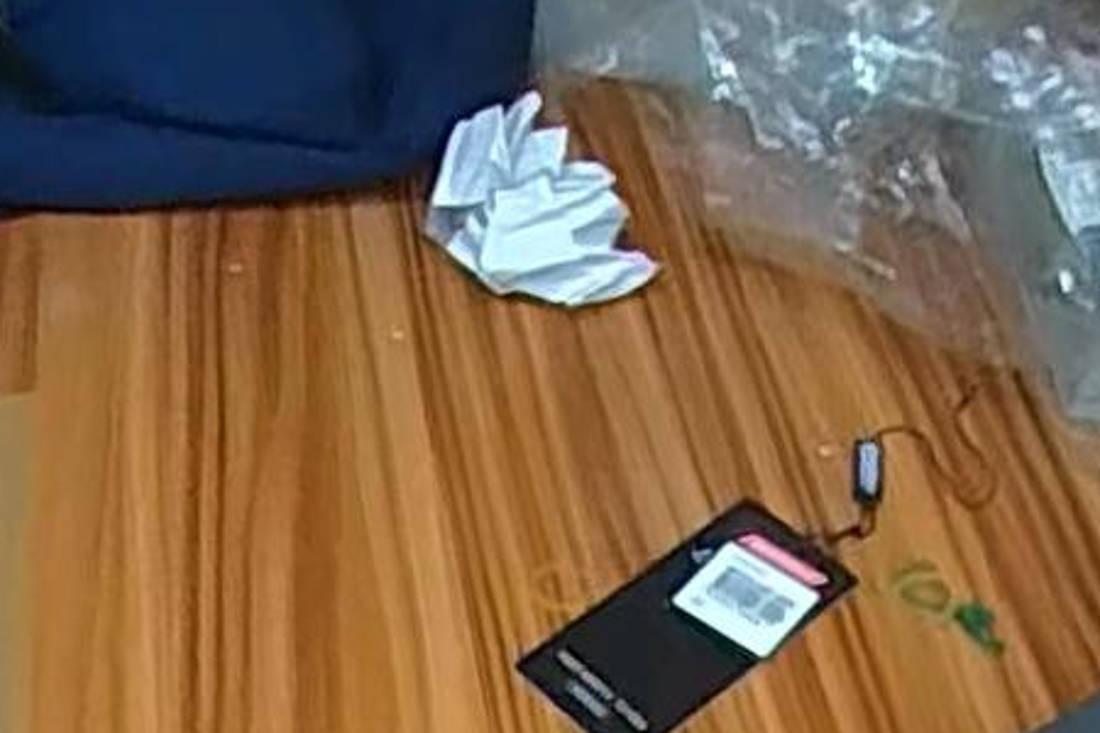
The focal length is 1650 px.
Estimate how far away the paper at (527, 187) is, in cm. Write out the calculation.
Endpoints: (458, 124), (623, 299)
Actual size ≈ 8.8 cm
Size in the image = √((623 - 458)² + (299 - 124)²) = 241 px
Distance from the camera = focal length · actual size / size in the image = 1650 · 8.8 / 241 = 60.2 cm
